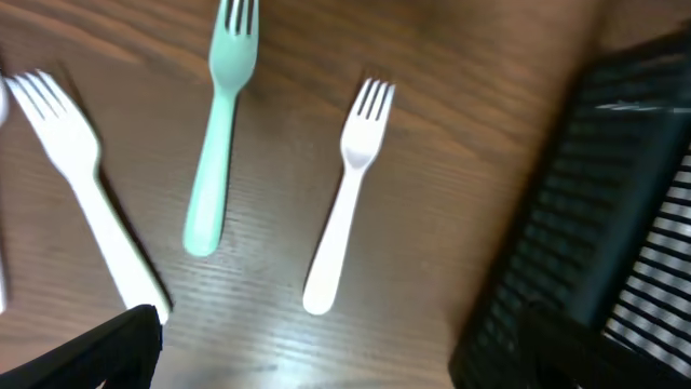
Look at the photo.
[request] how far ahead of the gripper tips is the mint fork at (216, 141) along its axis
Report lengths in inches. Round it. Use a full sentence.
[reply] The along-axis distance from the fingertips to the mint fork at (216, 141) works out to 5 inches.
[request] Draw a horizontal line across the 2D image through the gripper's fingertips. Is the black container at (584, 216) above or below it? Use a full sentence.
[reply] In the 2D image, the black container at (584, 216) is above the gripper's fingertips.
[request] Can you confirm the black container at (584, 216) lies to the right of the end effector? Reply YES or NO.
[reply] YES
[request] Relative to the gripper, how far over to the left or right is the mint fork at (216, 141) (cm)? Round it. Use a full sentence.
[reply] For the fingers to line up with the mint fork at (216, 141), the hand should shift 8 centimetres left.
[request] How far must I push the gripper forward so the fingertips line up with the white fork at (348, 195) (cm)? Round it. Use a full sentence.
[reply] Projected onto the approach axis, the distance from the fingertips to the white fork at (348, 195) comes to 14 centimetres.
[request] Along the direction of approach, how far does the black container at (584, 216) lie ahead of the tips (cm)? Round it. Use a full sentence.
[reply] Along the tool axis, the black container at (584, 216) sits beyond the tool tip by 11 centimetres.
